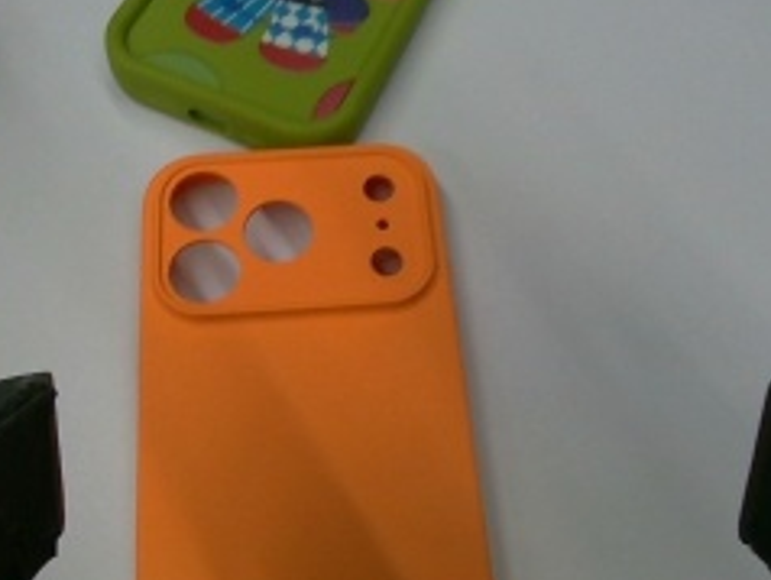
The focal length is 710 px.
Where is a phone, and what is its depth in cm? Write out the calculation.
Pixel: (257, 40)
Opposite edges: (108, 50), (400, 50)
Span in the image = 400 - 108 = 292 px
Physical span ≈ 8.1 cm
Distance from the camera = focal length * physical span / span in the image = 710 * 8.1 / 292 = 19.7 cm
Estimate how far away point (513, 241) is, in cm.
18.7
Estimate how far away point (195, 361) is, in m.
0.165
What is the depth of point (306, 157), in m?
0.181
